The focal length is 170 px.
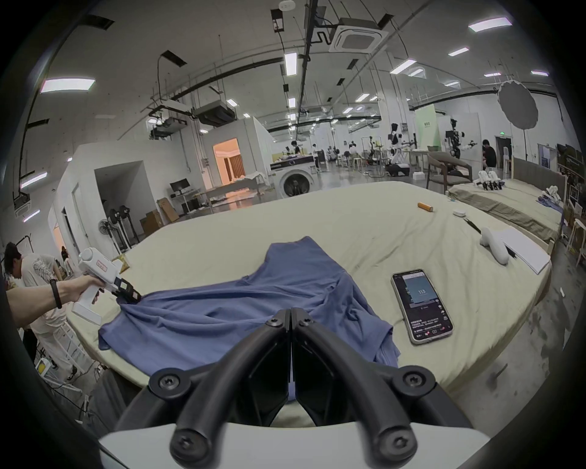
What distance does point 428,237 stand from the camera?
38.5cm

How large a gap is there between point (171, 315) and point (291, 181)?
2.191 m

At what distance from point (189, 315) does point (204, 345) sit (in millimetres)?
90

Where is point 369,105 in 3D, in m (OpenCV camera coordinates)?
(3.929, -6.680, 6.736)

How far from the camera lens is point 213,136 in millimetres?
6068

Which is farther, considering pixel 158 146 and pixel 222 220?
pixel 158 146

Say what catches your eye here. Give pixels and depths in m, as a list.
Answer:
- black smartphone (422, 307): 0.212 m
- blue short-sleeved cotton shirt (253, 305): 0.319 m

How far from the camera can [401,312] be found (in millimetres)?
227

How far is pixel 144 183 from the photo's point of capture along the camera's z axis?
13.529 feet

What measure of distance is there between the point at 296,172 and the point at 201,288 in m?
2.050

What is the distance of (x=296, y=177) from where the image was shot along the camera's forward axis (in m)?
2.261

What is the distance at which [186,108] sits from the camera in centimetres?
382.0

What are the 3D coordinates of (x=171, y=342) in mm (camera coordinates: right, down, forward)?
(-229, 203, 234)

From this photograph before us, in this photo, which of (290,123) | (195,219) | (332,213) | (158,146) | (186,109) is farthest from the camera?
(290,123)

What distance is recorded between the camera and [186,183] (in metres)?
5.548

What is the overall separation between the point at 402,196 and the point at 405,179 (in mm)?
4032

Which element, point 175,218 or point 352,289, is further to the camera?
point 175,218

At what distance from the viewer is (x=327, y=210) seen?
761mm
